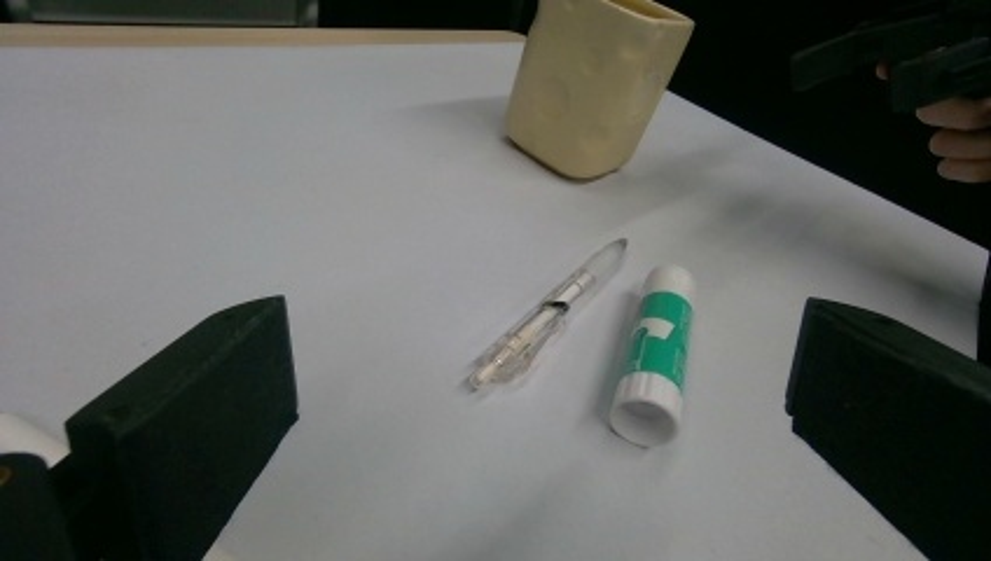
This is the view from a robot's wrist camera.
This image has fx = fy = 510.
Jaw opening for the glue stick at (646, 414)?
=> 0.022 m.
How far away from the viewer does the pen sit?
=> 0.201 m.
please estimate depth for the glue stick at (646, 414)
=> 0.187 m.
